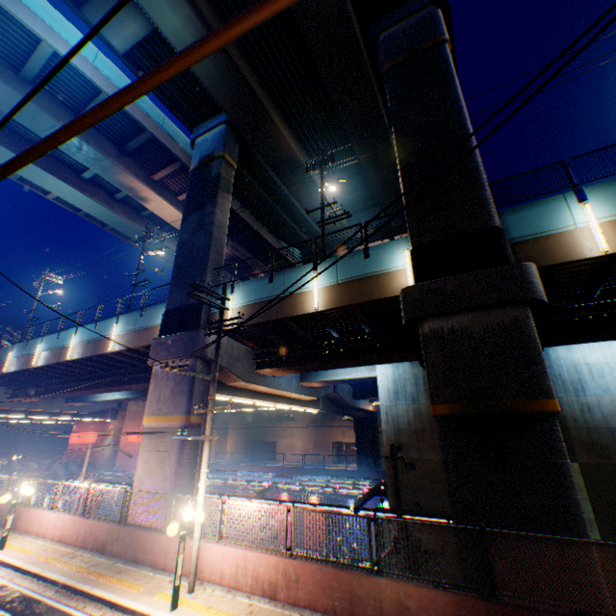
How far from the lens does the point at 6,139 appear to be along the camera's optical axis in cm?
2198

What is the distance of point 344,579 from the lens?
7.82 metres

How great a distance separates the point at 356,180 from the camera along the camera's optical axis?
27.9 m

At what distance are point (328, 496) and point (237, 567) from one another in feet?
75.6

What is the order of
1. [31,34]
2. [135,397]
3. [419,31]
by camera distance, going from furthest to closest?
[135,397], [31,34], [419,31]

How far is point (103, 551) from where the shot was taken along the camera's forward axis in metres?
11.8

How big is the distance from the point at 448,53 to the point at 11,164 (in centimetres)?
1919

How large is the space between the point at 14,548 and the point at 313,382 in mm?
16665

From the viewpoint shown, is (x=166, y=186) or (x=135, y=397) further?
(x=135, y=397)

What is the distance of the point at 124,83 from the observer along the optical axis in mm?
21000

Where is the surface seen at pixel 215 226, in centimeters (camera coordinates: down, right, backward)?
(-496, -566, -1877)

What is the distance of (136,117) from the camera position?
21.4m

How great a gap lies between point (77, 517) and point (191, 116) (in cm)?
2511

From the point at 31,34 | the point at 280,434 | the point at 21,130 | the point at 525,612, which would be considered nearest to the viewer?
the point at 525,612

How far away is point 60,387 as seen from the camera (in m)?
28.3

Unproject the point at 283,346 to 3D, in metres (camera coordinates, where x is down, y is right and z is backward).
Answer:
(2.24, -1.41, -17.69)

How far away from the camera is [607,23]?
8.98ft

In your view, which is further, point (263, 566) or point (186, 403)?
point (186, 403)

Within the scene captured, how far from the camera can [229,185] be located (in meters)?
20.9

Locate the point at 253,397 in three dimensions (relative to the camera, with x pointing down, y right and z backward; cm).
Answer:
(582, -356, -2014)

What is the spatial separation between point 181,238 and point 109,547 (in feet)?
51.5

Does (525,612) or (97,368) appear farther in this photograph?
(97,368)

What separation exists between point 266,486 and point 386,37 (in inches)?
1126
